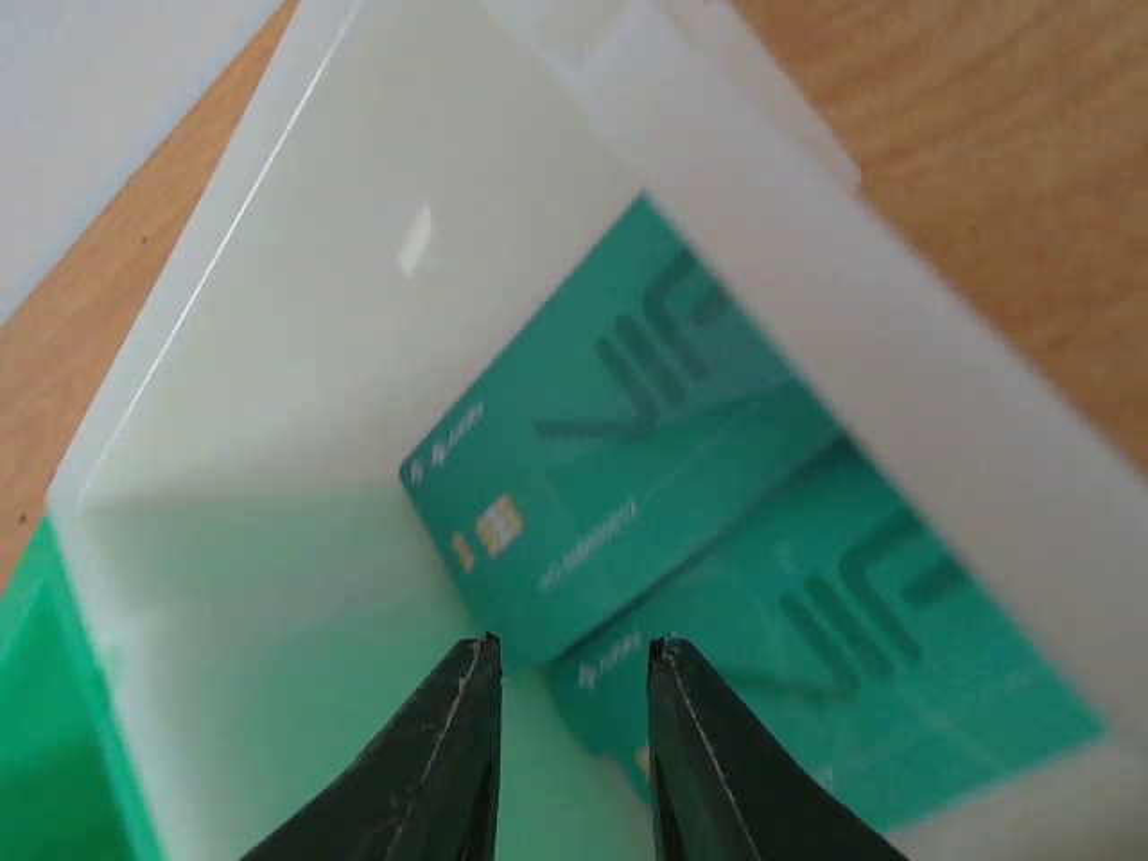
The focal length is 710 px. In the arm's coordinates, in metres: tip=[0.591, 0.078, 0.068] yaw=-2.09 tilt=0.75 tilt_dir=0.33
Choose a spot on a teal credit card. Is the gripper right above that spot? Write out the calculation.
Teal credit card: at (639, 413)
Going straight down, the gripper lands at: (701, 615)
Gap right in the picture ≈ -0.008 m
Gap up in the picture ≈ 0.037 m
Picture right, in the arm's axes = (cos(yaw), sin(yaw)) = (cos(-2.09), sin(-2.09)) = (-0.496, -0.868)
Picture up, in the arm's axes = (-sin(yaw), cos(yaw)) = (0.868, -0.496)
Move = gap right * picture right + gap up * picture up = -0.008 * (-0.496, -0.868) + 0.037 * (0.868, -0.496) = (0.036, -0.011) m
Target = tip + move = (0.591, 0.078) + (0.036, -0.011) = (0.627, 0.067) m
Distance to move = sqrt(0.036^2 + (-0.011)^2) = 0.038 m
Lined up (within 0.02 m)? 0.038 >= 0.02, so no
